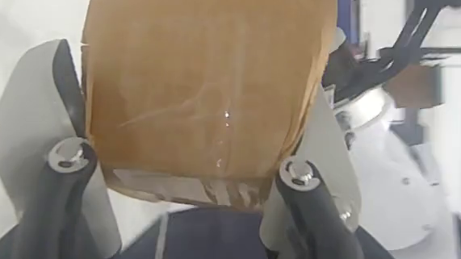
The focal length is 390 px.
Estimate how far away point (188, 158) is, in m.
0.109
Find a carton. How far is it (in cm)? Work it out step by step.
Pixel: (207, 67)
Opposite edges: (81, 70), (323, 70)
Span in pixels = 323 - 81 = 242 px
True span ≈ 7.1 cm
Distance from the camera = focal length × true span / span in pixels = 390 × 7.1 / 242 = 11.4 cm
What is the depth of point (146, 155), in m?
0.112
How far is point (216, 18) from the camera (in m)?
0.115
